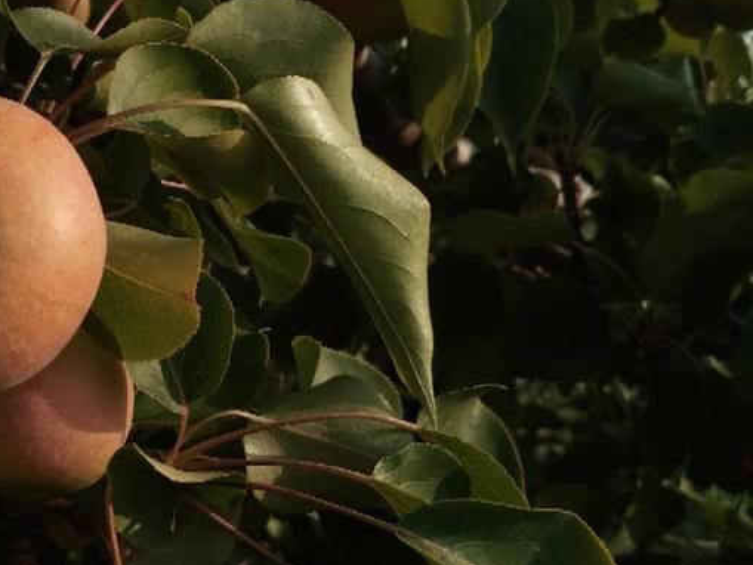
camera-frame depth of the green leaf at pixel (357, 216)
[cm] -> 47.9
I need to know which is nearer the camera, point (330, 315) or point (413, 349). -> point (413, 349)
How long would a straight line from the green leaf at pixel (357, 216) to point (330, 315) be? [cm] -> 32.8
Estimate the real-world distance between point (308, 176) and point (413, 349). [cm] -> 5.2
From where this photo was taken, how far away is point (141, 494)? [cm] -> 49.1
